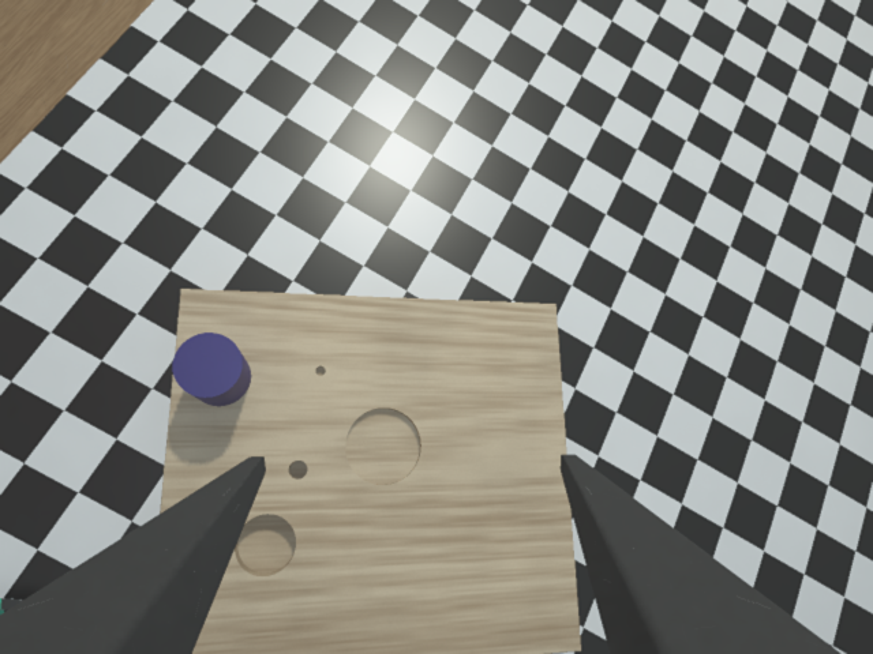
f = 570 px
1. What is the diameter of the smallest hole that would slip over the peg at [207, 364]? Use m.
0.03 m
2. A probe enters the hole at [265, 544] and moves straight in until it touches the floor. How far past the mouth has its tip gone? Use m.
0.01 m
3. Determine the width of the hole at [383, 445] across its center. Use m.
0.04 m
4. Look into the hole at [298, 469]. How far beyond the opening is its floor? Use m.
0.01 m
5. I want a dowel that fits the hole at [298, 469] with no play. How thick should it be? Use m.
0.01 m
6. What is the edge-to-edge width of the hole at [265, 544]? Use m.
0.03 m
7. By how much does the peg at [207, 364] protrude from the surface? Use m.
0.04 m
